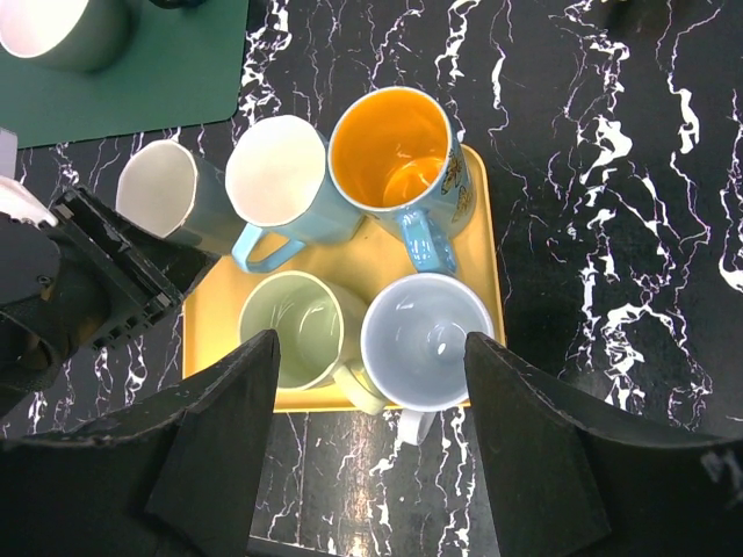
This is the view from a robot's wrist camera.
Input: Is the mug at [398, 167] thinner than 15 cm across? (Y/N)
Output: Y
Input: Which vertical direction in the frame gets the yellow tray at [369, 261] over to the mug at [398, 167]?
Output: Up
